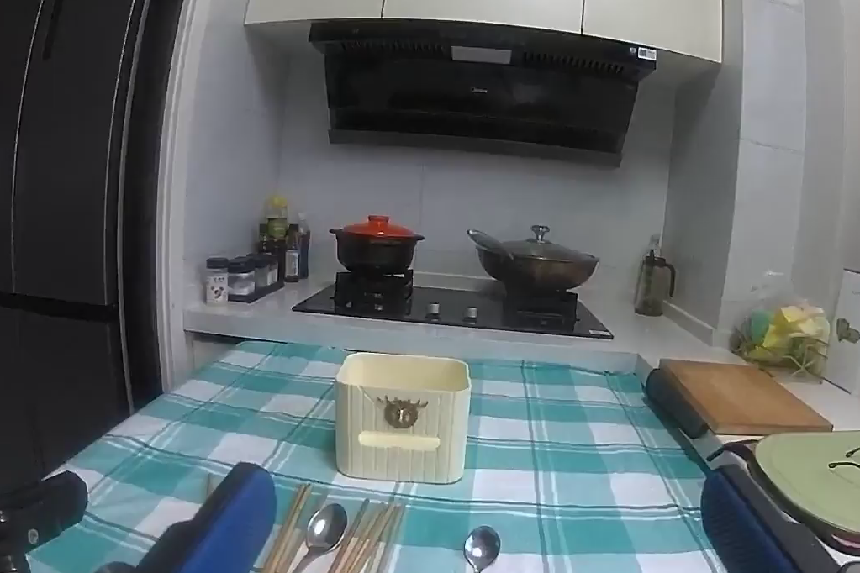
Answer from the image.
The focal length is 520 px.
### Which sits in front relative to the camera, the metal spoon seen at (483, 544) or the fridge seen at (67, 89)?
the metal spoon

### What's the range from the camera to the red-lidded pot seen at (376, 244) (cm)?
126.5 cm

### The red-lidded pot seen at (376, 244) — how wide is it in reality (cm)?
20.3 cm

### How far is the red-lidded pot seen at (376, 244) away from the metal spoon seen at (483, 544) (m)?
0.926 m

